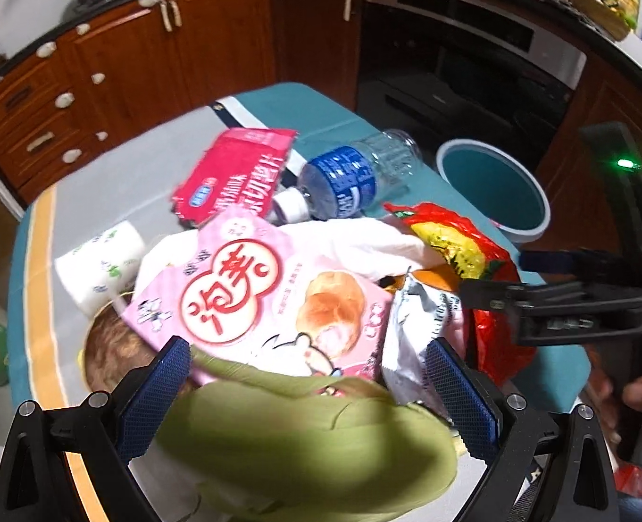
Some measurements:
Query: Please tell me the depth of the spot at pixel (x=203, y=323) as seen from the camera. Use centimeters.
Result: 15.4
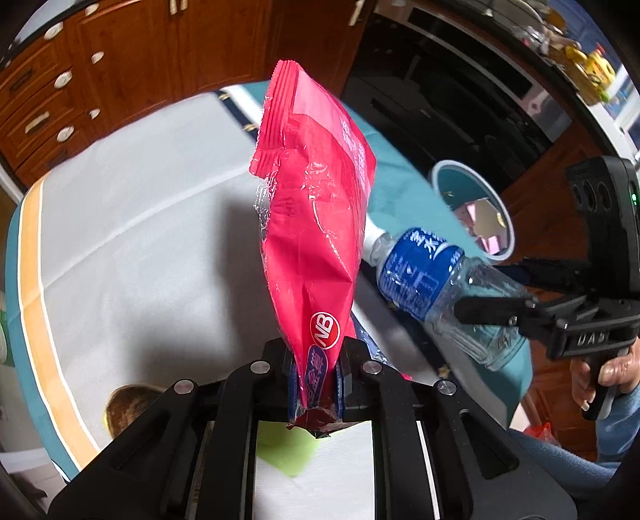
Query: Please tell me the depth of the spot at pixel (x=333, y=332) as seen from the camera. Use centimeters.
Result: 8.2
